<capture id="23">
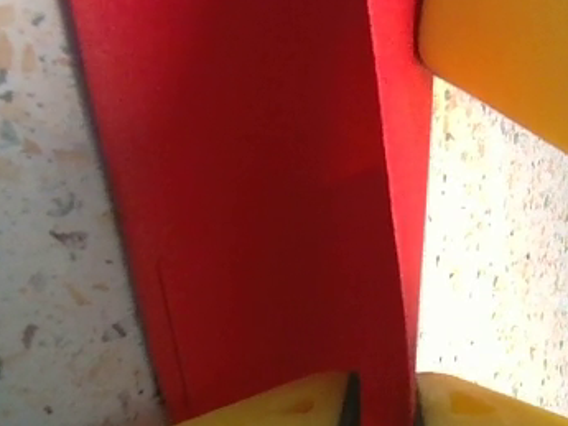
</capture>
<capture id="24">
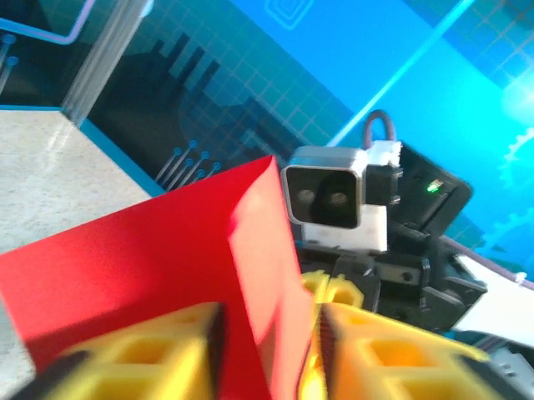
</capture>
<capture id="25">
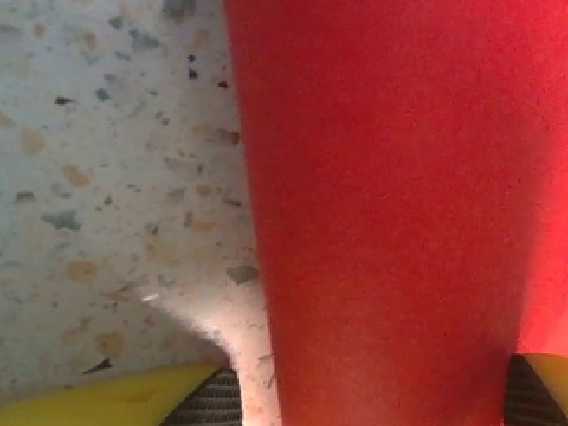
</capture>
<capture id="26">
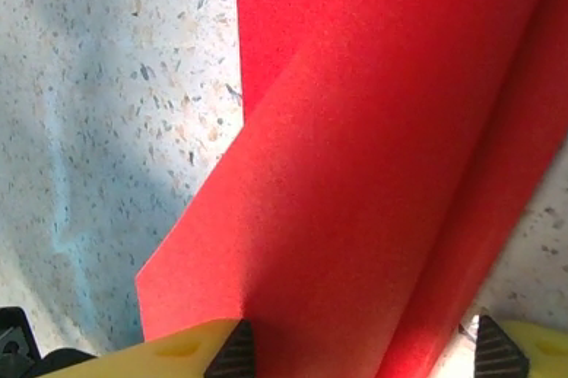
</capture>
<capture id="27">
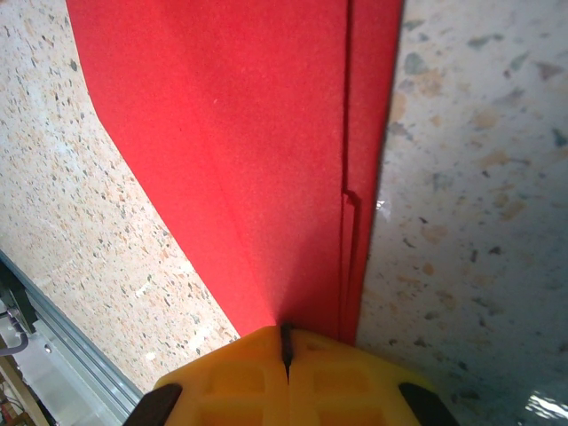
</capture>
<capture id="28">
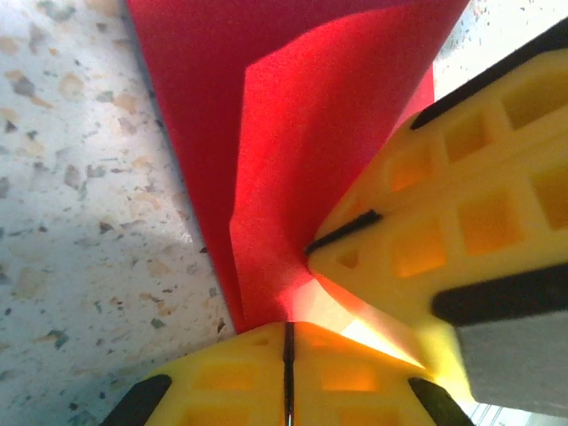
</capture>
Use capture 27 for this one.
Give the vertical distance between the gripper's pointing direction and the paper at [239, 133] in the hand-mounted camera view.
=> up: 5.5 centimetres
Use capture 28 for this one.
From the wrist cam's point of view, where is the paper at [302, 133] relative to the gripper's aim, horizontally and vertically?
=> right: 0.3 centimetres, then up: 5.2 centimetres
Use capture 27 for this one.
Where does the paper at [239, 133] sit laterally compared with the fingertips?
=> left: 1.1 centimetres
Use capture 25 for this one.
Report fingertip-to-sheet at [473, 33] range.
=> approx. 5.0 centimetres
